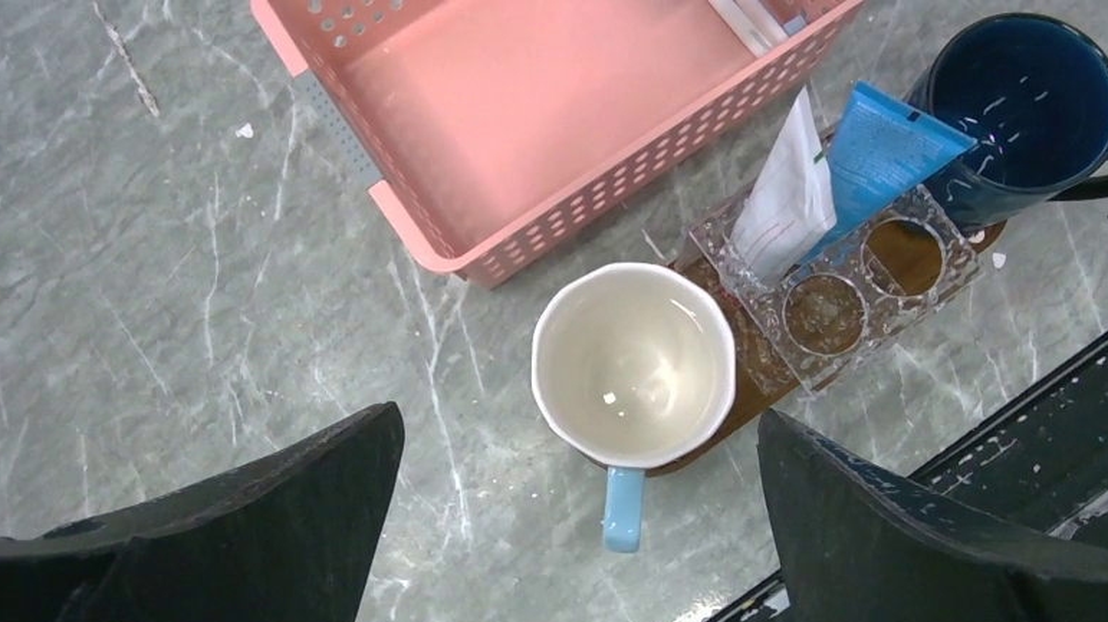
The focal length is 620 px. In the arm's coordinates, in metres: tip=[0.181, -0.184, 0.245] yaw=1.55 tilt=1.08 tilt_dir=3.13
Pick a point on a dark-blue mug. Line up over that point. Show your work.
Dark-blue mug: pixel (1022, 85)
Where the gripper would land: (592, 440)
Gap right in the image: about 0.220 m
Gap up in the image: about 0.189 m
Image right, in the arm's axes = (cos(yaw), sin(yaw)) = (cos(1.55), sin(1.55)) = (0.021, 1.000)
Image up, in the arm's axes = (-sin(yaw), cos(yaw)) = (-1.000, 0.021)
Move = gap right * image right + gap up * image up = 0.220 * (0.021, 1.000) + 0.189 * (-1.000, 0.021) = (-0.184, 0.224) m
New position = tip + move = (0.181, -0.184) + (-0.184, 0.224) = (-0.003, 0.040) m
Length of the move = sqrt((-0.184)^2 + 0.224^2) = 0.290 m
Lined up before moving (within 0.02 m)? 0.290 >= 0.02, so no
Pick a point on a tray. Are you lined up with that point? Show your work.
Tray: pixel (509, 108)
Where the gripper would land: (592, 440)
Gap right in the image: about -0.064 m
Gap up in the image: about 0.225 m
Image right, in the arm's axes = (cos(yaw), sin(yaw)) = (cos(1.55), sin(1.55)) = (0.021, 1.000)
Image up, in the arm's axes = (-sin(yaw), cos(yaw)) = (-1.000, 0.021)
Move = gap right * image right + gap up * image up = -0.064 * (0.021, 1.000) + 0.225 * (-1.000, 0.021) = (-0.226, -0.059) m
New position = tip + move = (0.181, -0.184) + (-0.226, -0.059) = (-0.045, -0.243) m
Length of the move = sqrt((-0.226)^2 + (-0.059)^2) = 0.234 m
Lined up (within 0.02 m)? 0.234 >= 0.02, so no
